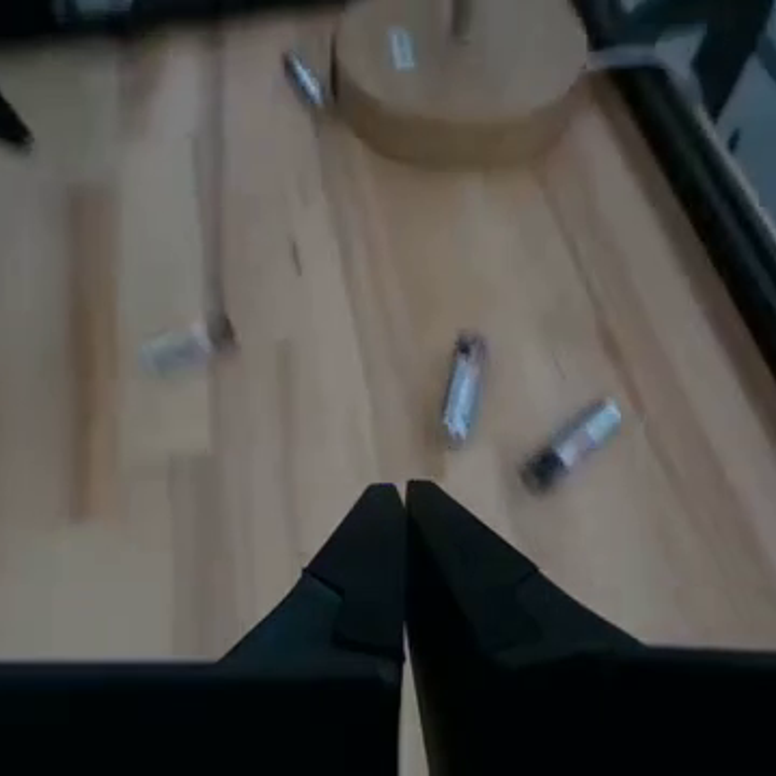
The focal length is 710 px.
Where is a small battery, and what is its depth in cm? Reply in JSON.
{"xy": [596, 423], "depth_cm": 29.3}
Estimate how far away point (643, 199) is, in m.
0.368
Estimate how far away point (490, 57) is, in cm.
37.9
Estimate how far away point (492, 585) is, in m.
0.072
